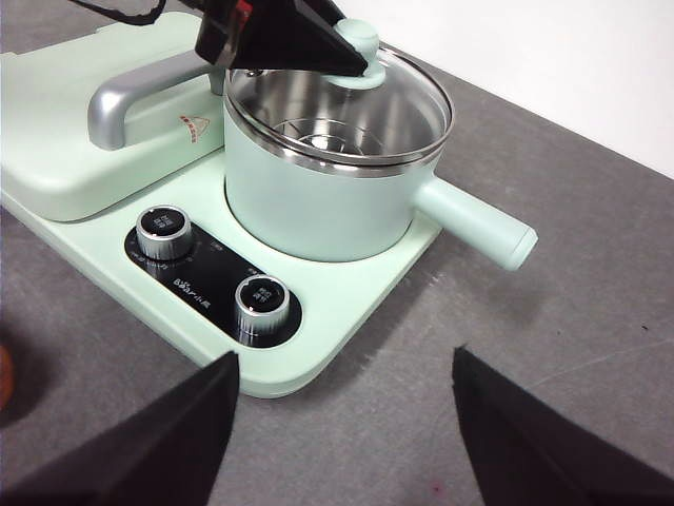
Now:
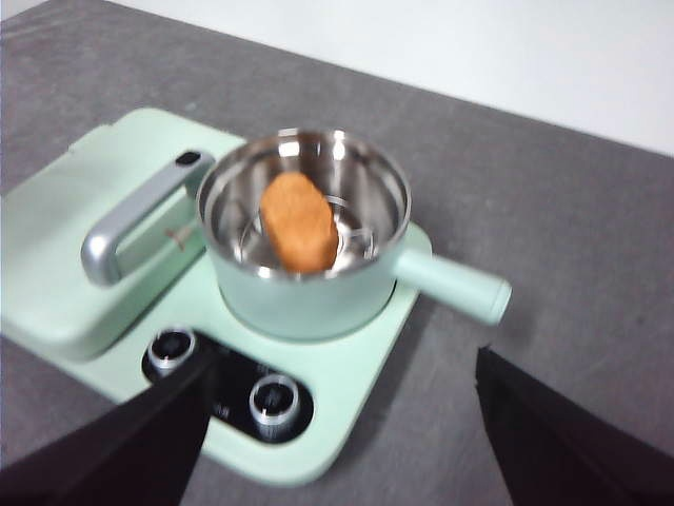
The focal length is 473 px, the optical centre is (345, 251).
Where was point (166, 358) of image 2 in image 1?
[154, 234]
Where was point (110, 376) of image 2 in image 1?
[86, 243]
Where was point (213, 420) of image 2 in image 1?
[190, 309]
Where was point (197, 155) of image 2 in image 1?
hidden
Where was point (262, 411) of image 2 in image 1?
[247, 307]
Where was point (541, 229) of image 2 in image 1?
[558, 224]
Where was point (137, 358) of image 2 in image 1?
[121, 233]
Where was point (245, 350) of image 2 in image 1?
[239, 252]
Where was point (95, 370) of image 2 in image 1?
[71, 234]
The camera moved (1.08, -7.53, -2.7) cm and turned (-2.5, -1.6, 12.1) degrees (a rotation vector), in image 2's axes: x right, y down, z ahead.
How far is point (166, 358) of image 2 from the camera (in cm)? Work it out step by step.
Match in image 1: (154, 234)
Lens distortion: small
Corrected for the turn = (154, 234) rotated by (2.5, 1.6, -12.1) degrees = (167, 252)
Parallax in y = 252 - 358 = -106 px
Pixels from centre = 252 - 251 = 1 px
Depth = (focal length * move down - pixels from centre * move ahead) / parallax = (473 * (-7.53) - 1 * (-2.7)) / (-106) = (-3561.69 - (-2.7)) / (-106) = -3558.99 / (-106) = 33.6 cm
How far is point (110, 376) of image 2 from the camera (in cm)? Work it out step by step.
Match in image 1: (86, 243)
Lens distortion: small
Corrected for the turn = (86, 243) rotated by (2.5, 1.6, -12.1) degrees = (105, 275)
Parallax in y = 275 - 376 = -101 px
Pixels from centre = 275 - 251 = 24 px
Depth = (focal length * move down - pixels from centre * move ahead) / parallax = (473 * (-7.53) - 24 * (-2.7)) / (-101) = (-3561.69 - (-64.8)) / (-101) = -3496.89 / (-101) = 34.6 cm
